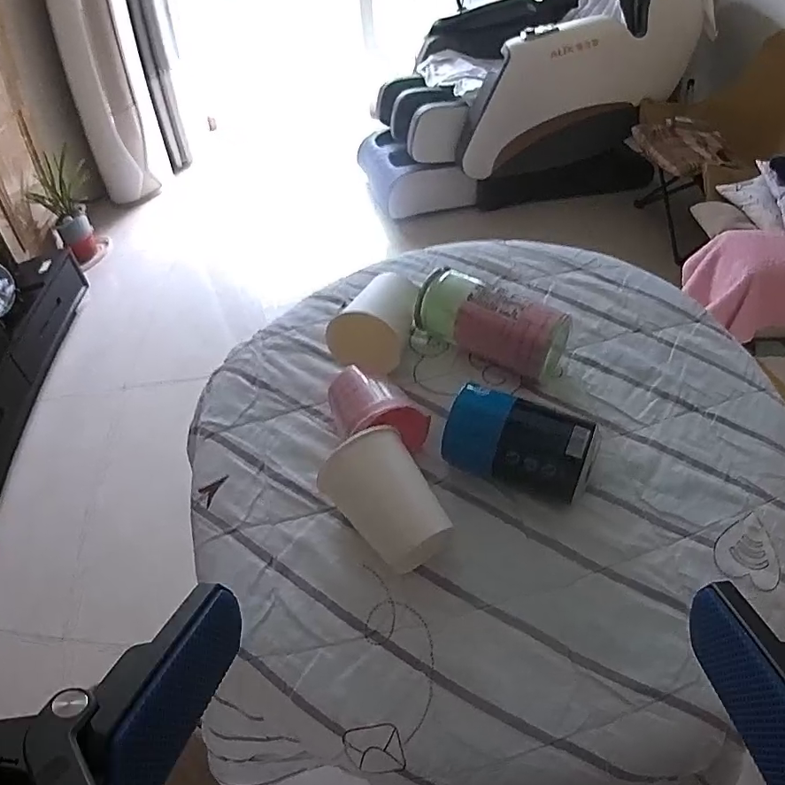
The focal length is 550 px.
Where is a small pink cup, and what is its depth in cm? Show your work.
Position in the image: (363, 404)
Opposite edges: (328, 392), (425, 440)
Apparent size = sqrt((425 - 328)**2 + (440 - 392)**2) = 108 px
Actual size ~ 8.6 cm
Depth = focal length * actual size / apparent size = 550 * 8.6 / 108 = 43.8 cm
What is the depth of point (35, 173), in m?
1.565
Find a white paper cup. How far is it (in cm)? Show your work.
Position in the image: (373, 480)
Opposite edges: (354, 529), (419, 470)
Apparent size = sqrt((419 - 354)**2 + (529 - 470)**2) = 88 px
Actual size ~ 5.9 cm
Depth = focal length * actual size / apparent size = 550 * 5.9 / 88 = 36.9 cm
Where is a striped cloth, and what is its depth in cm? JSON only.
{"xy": [525, 675], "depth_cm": 33.6}
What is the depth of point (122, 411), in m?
1.382
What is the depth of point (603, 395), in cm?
48.2
